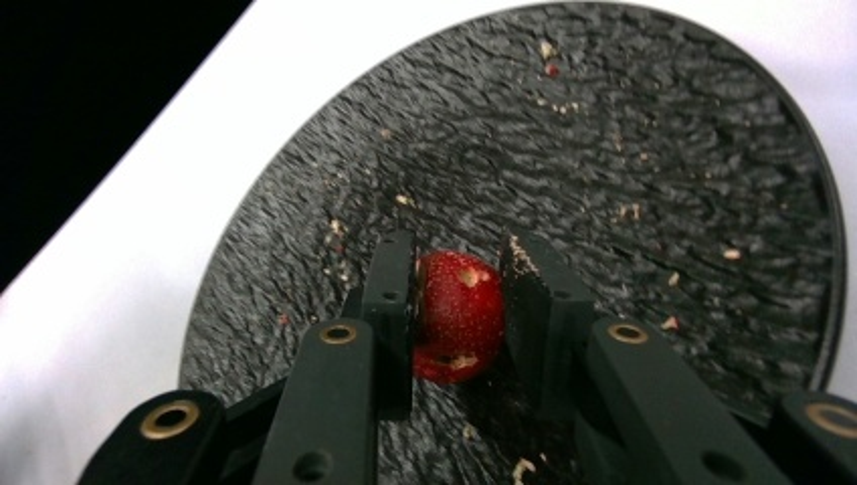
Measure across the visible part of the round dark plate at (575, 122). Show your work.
Actual size ~ 20.7 cm
Edges: (245, 199), (839, 215)
Size in pixels = sqrt((839 - 245)**2 + (215 - 199)**2) = 594 px
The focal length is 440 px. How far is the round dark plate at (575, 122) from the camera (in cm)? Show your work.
Depth = focal length * actual size / size in pixels = 440 * 20.7 / 594 = 15.3 cm
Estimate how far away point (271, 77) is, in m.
0.342
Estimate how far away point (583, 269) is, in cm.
11.7
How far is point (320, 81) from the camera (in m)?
0.291
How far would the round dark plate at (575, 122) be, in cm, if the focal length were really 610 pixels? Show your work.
Depth = focal length * actual size / size in pixels = 610 * 20.7 / 594 = 21.3 cm
